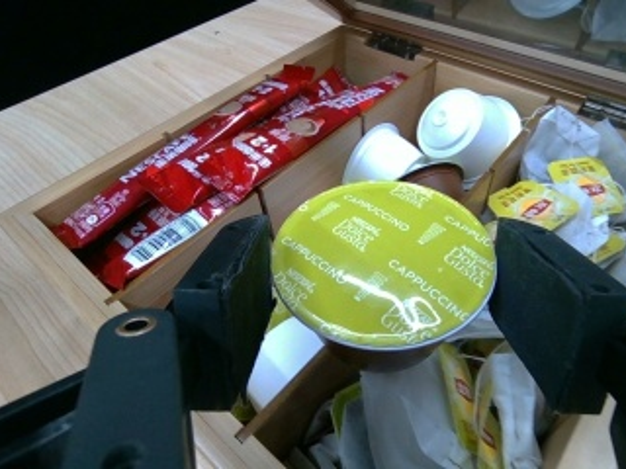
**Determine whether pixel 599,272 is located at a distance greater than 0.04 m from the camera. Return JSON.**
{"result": true}

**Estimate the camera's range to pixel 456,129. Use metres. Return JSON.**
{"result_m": 0.200}

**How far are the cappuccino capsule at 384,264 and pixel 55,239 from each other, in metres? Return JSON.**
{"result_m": 0.146}

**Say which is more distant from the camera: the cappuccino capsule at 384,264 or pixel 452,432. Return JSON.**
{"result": "pixel 452,432"}

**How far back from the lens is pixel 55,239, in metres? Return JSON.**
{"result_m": 0.174}

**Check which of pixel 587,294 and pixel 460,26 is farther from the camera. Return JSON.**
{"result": "pixel 460,26"}

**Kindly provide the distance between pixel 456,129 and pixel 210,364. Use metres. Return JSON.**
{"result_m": 0.171}

